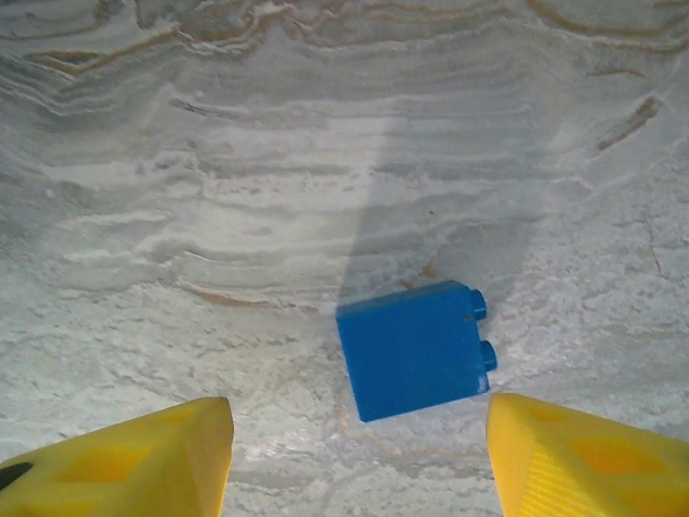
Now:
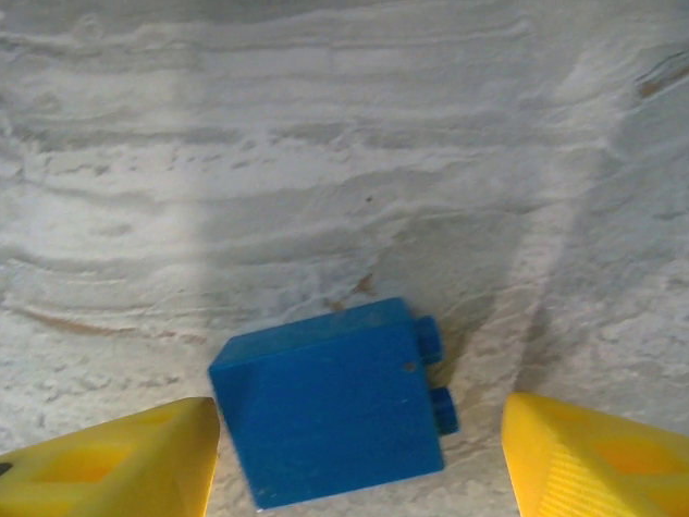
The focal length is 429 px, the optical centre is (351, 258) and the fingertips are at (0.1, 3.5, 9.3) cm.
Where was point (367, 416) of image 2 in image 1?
[437, 353]
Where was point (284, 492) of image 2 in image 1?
[378, 409]
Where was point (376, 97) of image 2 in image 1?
[437, 148]
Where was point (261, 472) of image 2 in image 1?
[364, 394]
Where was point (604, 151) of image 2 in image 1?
[579, 183]
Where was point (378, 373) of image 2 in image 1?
[446, 322]
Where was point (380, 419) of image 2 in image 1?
[446, 355]
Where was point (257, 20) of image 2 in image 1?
[363, 99]
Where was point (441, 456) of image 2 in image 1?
[486, 382]
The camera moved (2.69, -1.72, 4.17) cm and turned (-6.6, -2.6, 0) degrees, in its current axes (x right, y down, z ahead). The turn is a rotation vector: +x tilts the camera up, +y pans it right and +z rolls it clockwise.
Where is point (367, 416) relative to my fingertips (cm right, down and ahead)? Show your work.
Match in image 1: (437, 353)
Lens distortion: small
Corrected for the turn = (437, 353) rotated by (6.6, 2.6, 0) degrees = (456, 303)
Parallax in y = 303 - 416 = -113 px
Pixels from centre = 303 - 258 = 45 px
Depth = (focal length * move down - pixels from centre * move ahead) / parallax = (429 * (-1.72) - 45 * 4.17) / (-113) = (-737.88 - 187.65) / (-113) = -925.53 / (-113) = 8.2 cm
Right of the camera = (x - centre x) * depth / focal length = (367 - 351) * 8.2 / 429 = 0.3 cm
Down from the camera = (y - centre y) * depth / focal length = (416 - 258) * 8.2 / 429 = 3.0 cm
Offset = (right, down, depth) - fingertips = (0.3, 3.0, 8.2) - (0.1, 3.5, 9.3) = (0.2, -0.5, -1.1) cm
Would the fingertips close on that exact spot? yes
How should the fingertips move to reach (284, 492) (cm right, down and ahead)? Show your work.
Match in image 1: (378, 409)
Lens distortion: small
Corrected for the turn = (378, 409) rotated by (6.6, 2.6, 0) degrees = (396, 356)
Parallax in y = 356 - 492 = -136 px
Pixels from centre = 356 - 258 = 98 px
Depth = (focal length * move down - pixels from centre * move ahead) / parallax = (429 * (-1.72) - 98 * 4.17) / (-136) = (-737.88 - 408.66) / (-136) = -1146.54 / (-136) = 8.4 cm
Right of the camera = (x - centre x) * depth / focal length = (284 - 351) * 8.4 / 429 = -1.3 cm
Down from the camera = (y - centre y) * depth / focal length = (492 - 258) * 8.4 / 429 = 4.6 cm
Offset = (right, down, depth) - fingertips = (-1.3, 4.6, 8.4) - (0.1, 3.5, 9.3) = (-1.4, 1.1, -0.9) cm
Would the fingertips close on that exact spot? yes
